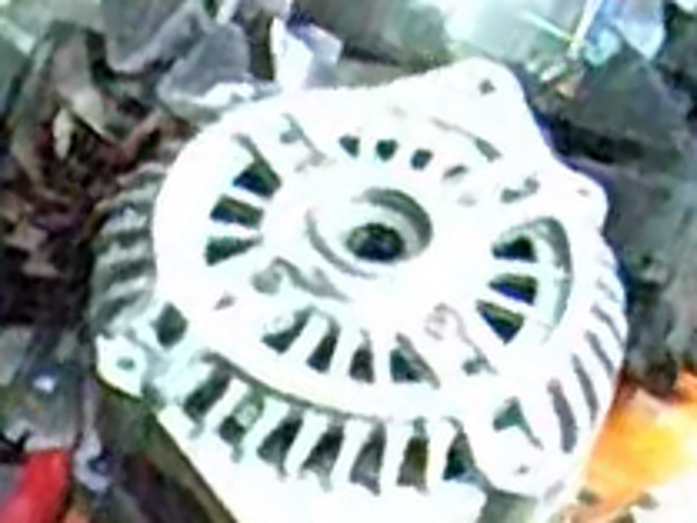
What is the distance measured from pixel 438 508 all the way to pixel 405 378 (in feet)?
0.110

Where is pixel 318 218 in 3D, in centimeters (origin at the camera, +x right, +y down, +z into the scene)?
(-0.7, -1.1, 51.6)

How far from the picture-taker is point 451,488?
1.589ft

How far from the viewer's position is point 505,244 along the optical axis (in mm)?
526

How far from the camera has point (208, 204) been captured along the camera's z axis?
0.525 meters

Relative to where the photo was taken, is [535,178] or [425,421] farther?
[535,178]

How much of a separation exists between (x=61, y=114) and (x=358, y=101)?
0.106m

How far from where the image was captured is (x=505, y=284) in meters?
0.520

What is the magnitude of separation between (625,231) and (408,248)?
8.8 centimetres

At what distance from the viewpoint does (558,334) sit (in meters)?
0.511

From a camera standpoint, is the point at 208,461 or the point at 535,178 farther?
the point at 535,178

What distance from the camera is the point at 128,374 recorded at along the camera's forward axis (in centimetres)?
49.6

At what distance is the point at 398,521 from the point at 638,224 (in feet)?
0.459

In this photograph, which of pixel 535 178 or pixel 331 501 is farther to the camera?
pixel 535 178

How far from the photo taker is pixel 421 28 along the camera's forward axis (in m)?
0.721

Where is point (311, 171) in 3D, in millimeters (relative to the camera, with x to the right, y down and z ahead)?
(-9, -23, 531)

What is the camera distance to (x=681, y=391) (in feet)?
2.094

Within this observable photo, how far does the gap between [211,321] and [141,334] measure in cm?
1.7

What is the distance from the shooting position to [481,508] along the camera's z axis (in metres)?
0.489

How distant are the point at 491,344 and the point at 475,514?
43 millimetres

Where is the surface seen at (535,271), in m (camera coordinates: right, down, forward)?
(0.048, 0.003, 0.523)
